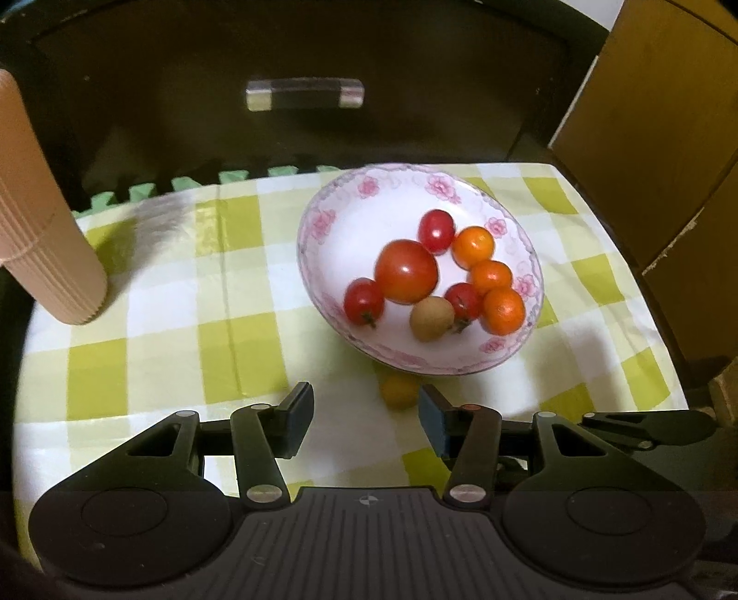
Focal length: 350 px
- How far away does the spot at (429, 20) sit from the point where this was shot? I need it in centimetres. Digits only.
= 19.4
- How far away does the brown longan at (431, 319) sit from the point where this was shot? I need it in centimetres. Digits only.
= 21.8
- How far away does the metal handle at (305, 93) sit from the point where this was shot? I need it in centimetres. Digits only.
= 22.4
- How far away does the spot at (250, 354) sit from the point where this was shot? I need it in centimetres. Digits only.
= 21.7
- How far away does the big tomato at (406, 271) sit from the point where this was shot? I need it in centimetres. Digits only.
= 21.9
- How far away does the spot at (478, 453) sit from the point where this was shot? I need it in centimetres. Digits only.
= 7.5
